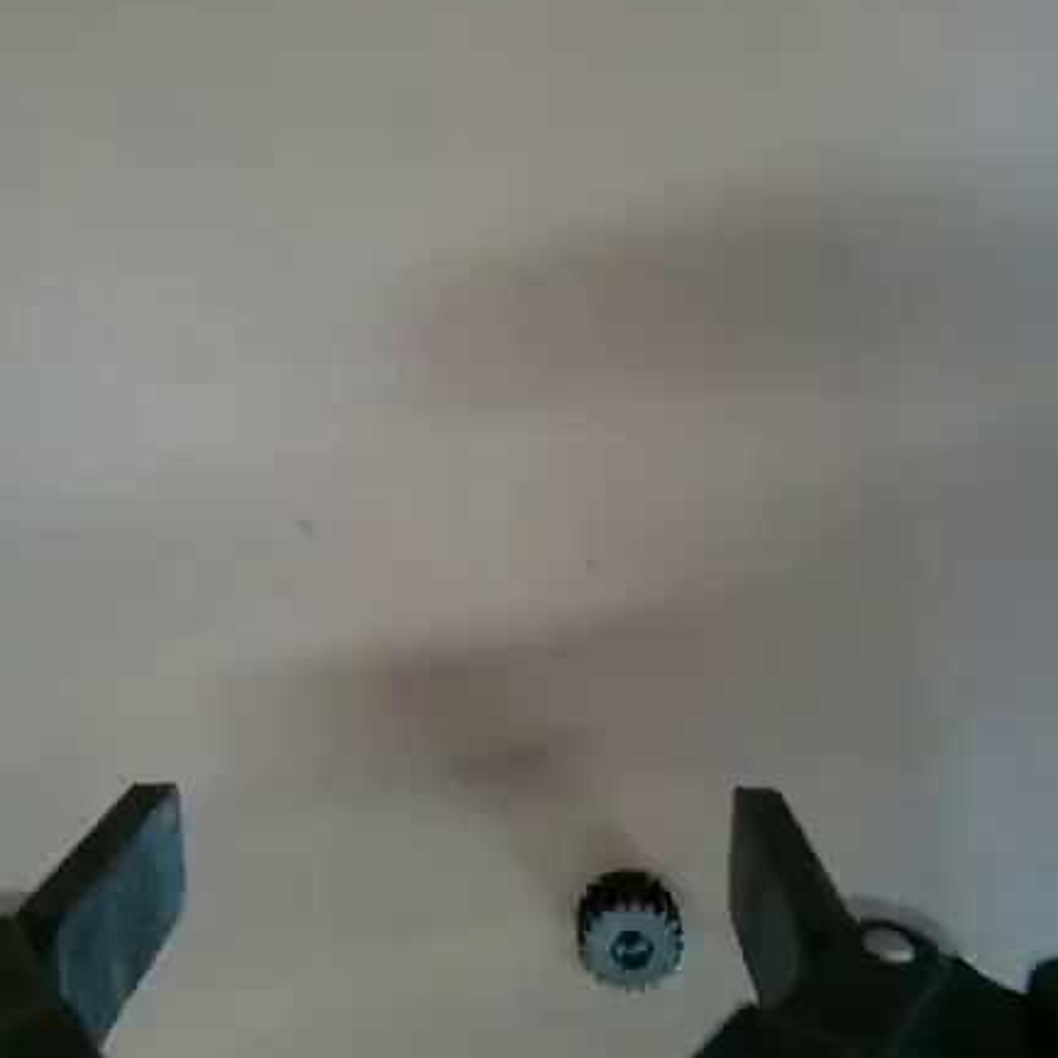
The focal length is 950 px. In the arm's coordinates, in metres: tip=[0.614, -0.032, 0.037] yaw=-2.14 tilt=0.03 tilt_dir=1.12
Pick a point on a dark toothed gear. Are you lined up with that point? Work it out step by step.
Dark toothed gear: pixel (631, 919)
Where the gripper would land: (479, 723)
Error right in the picture ≈ 0.031 m
Error up in the picture ≈ -0.037 m
Picture right, in the arm's axes = (cos(yaw), sin(yaw)) = (cos(-2.14), sin(-2.14)) = (-0.539, -0.842)
Picture up, in the arm's axes = (-sin(yaw), cos(yaw)) = (0.842, -0.539)
Move = error right * picture right + error up * picture up = 0.031 * (-0.539, -0.842) + (-0.037) * (0.842, -0.539) = (-0.048, -0.006) m
New position = tip + move = (0.614, -0.032) + (-0.048, -0.006) = (0.566, -0.038) m
Distance to move = sqrt((-0.048)^2 + (-0.006)^2) = 0.048 m
Lined up (within 0.02 m)? 0.048 >= 0.02, so no
